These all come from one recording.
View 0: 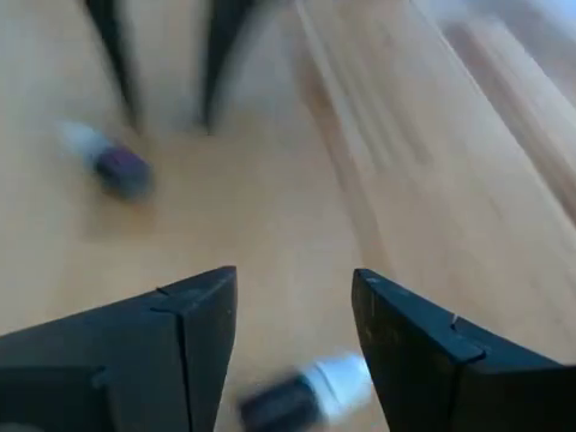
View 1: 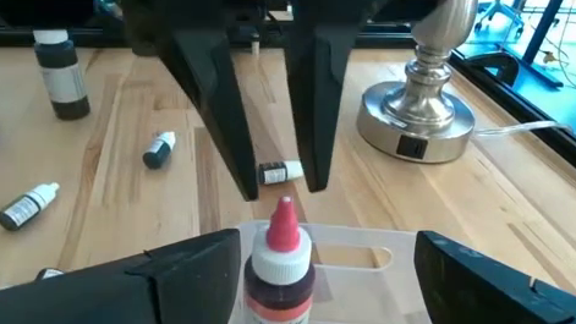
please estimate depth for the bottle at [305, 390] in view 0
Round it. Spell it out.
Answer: Twelve centimetres.
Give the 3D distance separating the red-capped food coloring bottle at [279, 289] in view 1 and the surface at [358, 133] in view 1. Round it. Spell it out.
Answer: Thirty centimetres.
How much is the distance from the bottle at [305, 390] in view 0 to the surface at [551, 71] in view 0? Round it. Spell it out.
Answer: Twenty-five centimetres.
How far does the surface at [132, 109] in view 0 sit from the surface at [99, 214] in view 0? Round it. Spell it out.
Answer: Six centimetres.
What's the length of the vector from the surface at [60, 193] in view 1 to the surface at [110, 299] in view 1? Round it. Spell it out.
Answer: Thirty-two centimetres.
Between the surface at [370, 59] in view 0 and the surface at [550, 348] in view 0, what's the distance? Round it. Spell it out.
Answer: Eighteen centimetres.
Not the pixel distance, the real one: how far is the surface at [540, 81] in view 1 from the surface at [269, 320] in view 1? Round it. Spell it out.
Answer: Three hundred twenty-two centimetres.
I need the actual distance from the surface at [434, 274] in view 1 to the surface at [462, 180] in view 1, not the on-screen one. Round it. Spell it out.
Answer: Thirty-three centimetres.
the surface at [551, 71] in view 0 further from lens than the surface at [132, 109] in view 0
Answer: Yes.
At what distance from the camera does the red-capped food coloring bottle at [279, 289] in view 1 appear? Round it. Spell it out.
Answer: Eighteen centimetres.
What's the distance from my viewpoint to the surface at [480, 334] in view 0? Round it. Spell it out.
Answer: Seven centimetres.
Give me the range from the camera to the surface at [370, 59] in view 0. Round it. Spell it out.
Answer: Twenty-five centimetres.
